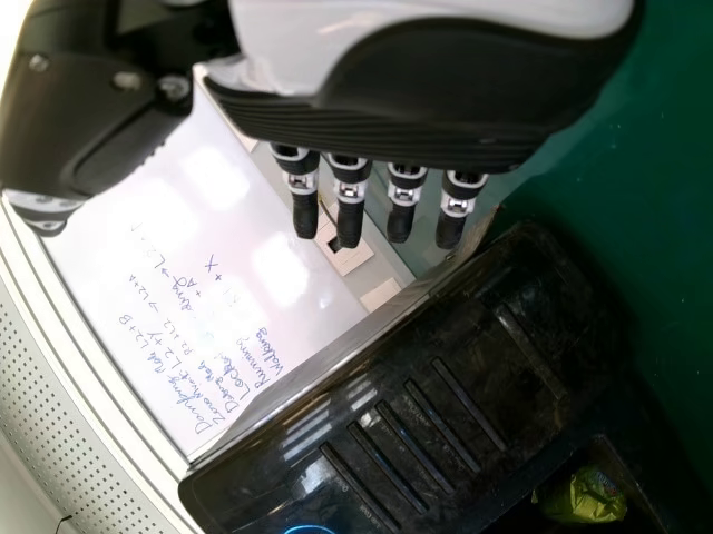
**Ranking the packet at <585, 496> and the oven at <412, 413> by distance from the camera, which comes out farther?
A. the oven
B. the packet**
B

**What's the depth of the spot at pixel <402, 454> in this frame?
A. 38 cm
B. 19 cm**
B

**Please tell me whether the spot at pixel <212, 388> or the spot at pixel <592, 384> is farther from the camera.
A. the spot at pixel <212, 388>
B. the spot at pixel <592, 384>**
A

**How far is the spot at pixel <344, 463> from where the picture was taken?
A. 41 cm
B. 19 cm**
B

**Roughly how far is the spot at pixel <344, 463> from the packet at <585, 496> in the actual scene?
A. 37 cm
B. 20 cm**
B

